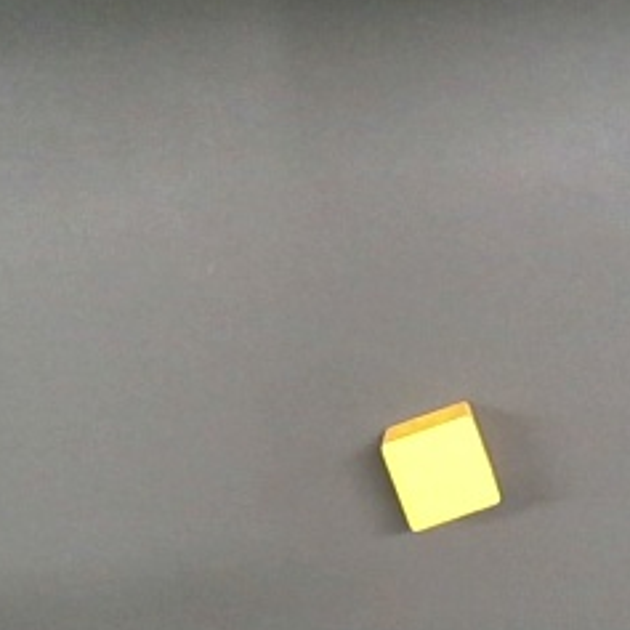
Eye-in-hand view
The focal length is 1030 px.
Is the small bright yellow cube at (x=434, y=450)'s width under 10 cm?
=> yes
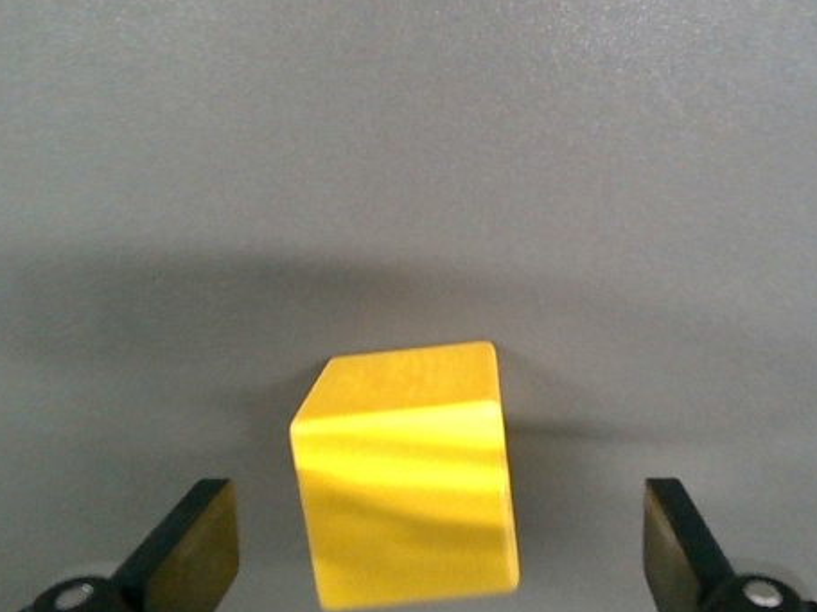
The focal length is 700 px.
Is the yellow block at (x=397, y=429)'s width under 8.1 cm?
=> yes
